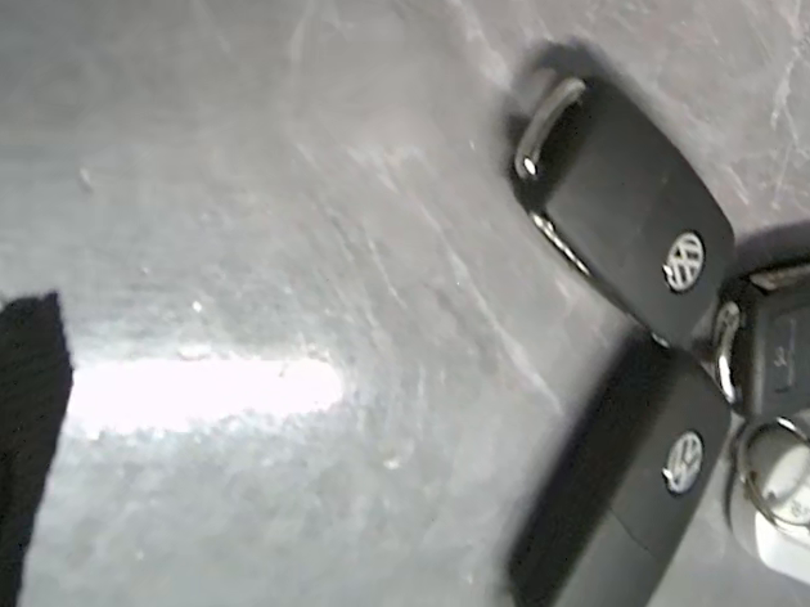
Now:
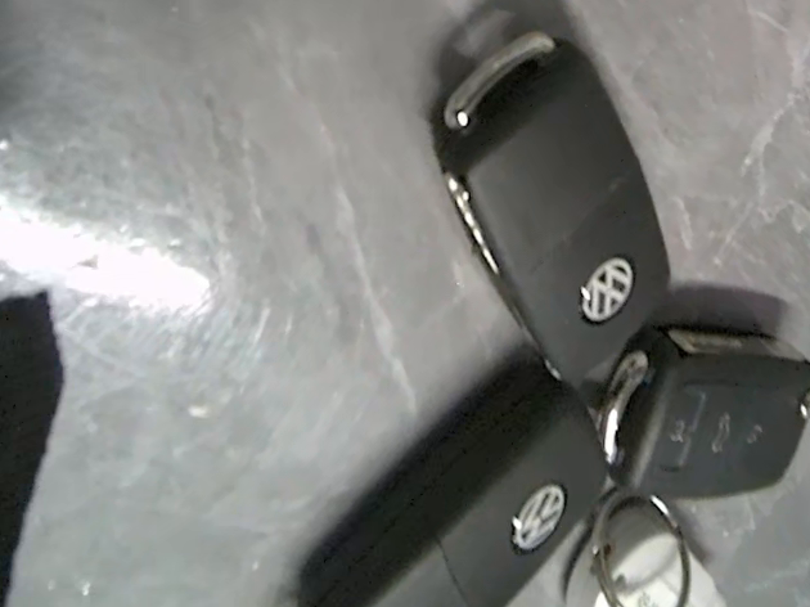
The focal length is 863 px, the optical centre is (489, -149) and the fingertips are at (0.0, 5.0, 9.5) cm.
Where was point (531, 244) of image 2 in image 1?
[611, 245]
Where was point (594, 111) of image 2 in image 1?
[630, 124]
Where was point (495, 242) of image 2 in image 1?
[583, 254]
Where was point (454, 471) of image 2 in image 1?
[604, 447]
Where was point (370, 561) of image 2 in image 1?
[559, 540]
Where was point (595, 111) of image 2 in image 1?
[631, 124]
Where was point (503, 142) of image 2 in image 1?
[566, 174]
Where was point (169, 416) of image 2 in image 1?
[371, 474]
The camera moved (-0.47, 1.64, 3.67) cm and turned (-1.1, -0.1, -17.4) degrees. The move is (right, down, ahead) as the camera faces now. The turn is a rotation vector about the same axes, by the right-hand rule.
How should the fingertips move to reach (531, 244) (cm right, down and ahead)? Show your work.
Same point in image 1: (611, 245)
Lens distortion: small, but non-square pixels can throw off triangulation
Depth ≈ 15.4 cm
Right of the camera ≈ 0.8 cm
Down from the camera ≈ 6.6 cm
Offset = (right, down, depth) - fingertips = (0.8, 6.6, 15.4) - (0.0, 5.0, 9.5) = (0.8, 1.6, 5.9) cm
Between the fingers? no
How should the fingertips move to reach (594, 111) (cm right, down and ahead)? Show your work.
Same point in image 1: (630, 124)
Lens distortion: small, but non-square pixels can throw off triangulation
Depth ≈ 15.6 cm
Right of the camera ≈ 1.9 cm
Down from the camera ≈ 4.4 cm
Offset = (right, down, depth) - fingertips = (1.9, 4.4, 15.6) - (0.0, 5.0, 9.5) = (1.9, -0.6, 6.1) cm
Between the fingers? no
